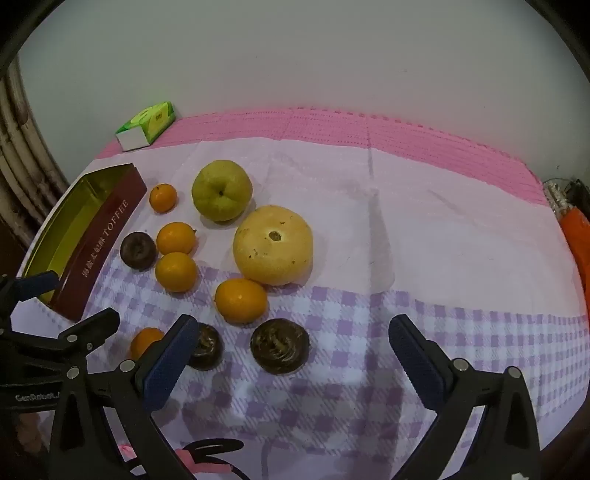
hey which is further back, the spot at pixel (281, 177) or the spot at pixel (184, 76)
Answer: The spot at pixel (184, 76)
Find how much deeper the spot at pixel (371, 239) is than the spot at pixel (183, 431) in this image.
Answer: 9.4cm
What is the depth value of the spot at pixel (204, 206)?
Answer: 21.2cm
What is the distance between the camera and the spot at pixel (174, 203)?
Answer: 26.5cm
